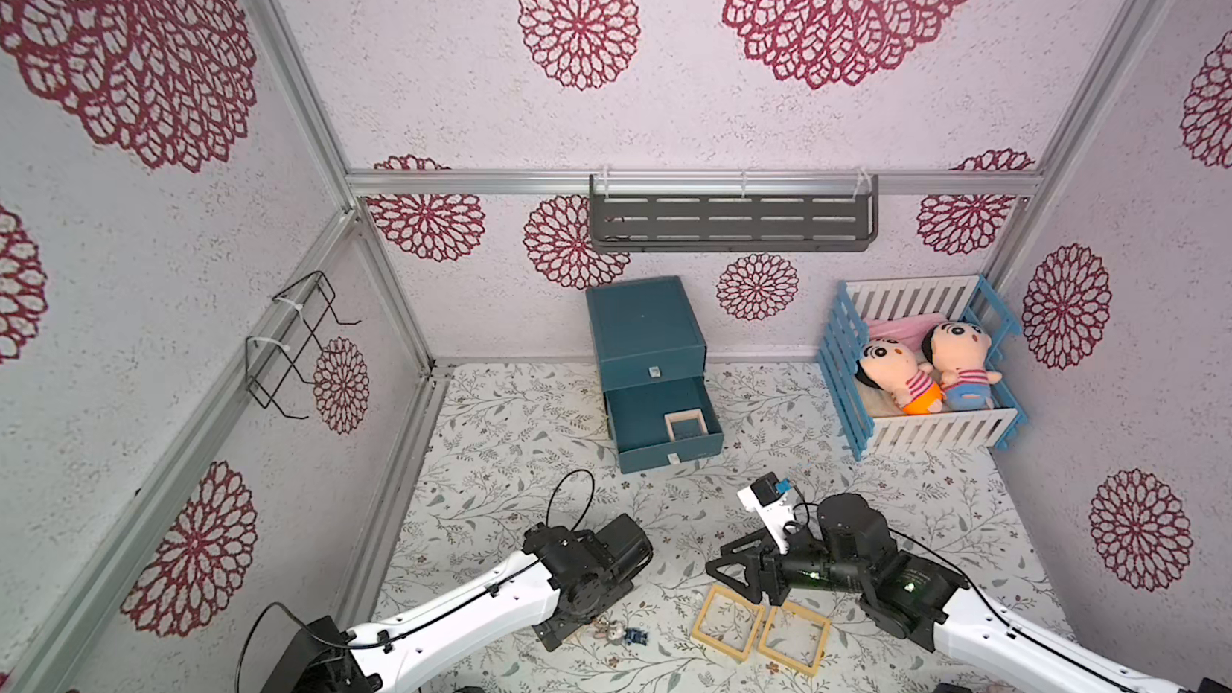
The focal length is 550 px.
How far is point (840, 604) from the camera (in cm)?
89.2
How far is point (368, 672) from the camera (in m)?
0.424
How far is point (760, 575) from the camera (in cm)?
65.1
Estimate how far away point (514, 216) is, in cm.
102.1
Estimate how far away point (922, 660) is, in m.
0.838
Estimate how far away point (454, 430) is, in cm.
112.3
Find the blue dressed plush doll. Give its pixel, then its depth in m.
(956, 350), 1.041 m
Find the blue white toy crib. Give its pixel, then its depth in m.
(921, 363), 1.089 m
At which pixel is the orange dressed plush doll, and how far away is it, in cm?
(913, 387), 104.3 cm
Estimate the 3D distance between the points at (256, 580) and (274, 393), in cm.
26.3
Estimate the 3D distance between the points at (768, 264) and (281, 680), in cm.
99.3
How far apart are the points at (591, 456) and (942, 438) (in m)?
0.677
